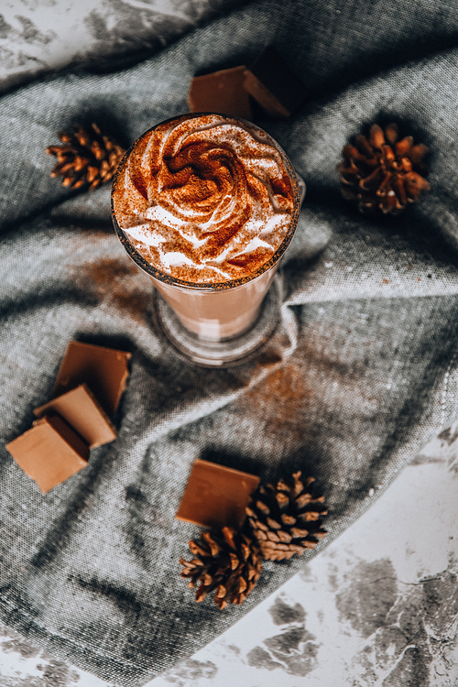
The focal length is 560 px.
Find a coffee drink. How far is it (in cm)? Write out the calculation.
Location: (207, 217)
Edge pixels: (190, 114), (225, 338)
Size in the image = √((225 − 190)² + (338 − 114)²) = 227 px
True size ≈ 8.9 cm
Depth = focal length × true size / size in the image = 560 × 8.9 / 227 = 22.0 cm
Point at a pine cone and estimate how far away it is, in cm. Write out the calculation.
Location: (383, 170)
Edge pixels: (342, 182), (427, 151)
Size in the image = √((427 − 342)² + (182 − 151)²) = 90 px
True size ≈ 4.7 cm
Depth = focal length × true size / size in the image = 560 × 4.7 / 90 = 29.2 cm
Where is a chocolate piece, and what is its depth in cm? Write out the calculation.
Location: (216, 496)
Edge pixels: (178, 509), (258, 481)
Size in the image = √((258 − 178)² + (509 − 481)²) = 85 px
True size ≈ 4.7 cm
Depth = focal length × true size / size in the image = 560 × 4.7 / 85 = 31.0 cm
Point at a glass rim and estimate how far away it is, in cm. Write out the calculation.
Location: (208, 284)
Edge pixels: (127, 253), (296, 176)
Size in the image = √((296 − 127)² + (253 − 176)²) = 186 px
True size ≈ 7.4 cm
Depth = focal length × true size / size in the image = 560 × 7.4 / 186 = 22.3 cm
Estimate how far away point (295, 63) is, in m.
0.312
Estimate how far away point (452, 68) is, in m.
0.282
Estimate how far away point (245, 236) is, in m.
0.216
